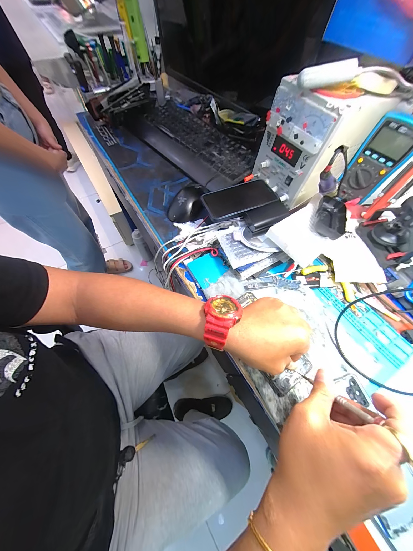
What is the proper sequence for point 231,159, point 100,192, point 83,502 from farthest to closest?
point 100,192 → point 231,159 → point 83,502

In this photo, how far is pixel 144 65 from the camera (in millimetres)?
612

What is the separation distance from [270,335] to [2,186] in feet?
2.519

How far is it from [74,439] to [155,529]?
0.267m

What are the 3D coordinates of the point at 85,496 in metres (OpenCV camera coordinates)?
(-0.180, 0.329, 0.270)

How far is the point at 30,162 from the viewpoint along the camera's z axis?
514mm

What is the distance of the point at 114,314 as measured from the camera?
0.832 ft

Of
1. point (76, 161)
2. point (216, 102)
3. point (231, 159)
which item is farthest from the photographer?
point (76, 161)

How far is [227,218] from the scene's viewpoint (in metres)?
0.383

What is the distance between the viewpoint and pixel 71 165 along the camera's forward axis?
5.817 ft

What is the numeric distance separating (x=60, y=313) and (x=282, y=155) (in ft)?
1.654

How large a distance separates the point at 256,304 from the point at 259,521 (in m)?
0.206

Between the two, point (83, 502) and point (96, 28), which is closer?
point (83, 502)

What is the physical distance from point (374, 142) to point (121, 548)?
98.5cm

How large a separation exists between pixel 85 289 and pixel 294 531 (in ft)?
1.080

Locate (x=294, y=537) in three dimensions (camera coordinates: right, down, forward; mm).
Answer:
(72, 215, 149)

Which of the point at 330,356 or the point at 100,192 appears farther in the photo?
the point at 100,192

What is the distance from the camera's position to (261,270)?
0.365 metres

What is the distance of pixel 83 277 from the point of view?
0.895ft

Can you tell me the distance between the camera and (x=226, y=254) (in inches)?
13.80

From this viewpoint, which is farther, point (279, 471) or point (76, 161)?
point (76, 161)

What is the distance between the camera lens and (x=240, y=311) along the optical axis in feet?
0.762

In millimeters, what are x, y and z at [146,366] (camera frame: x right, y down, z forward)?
(-161, 244, 484)
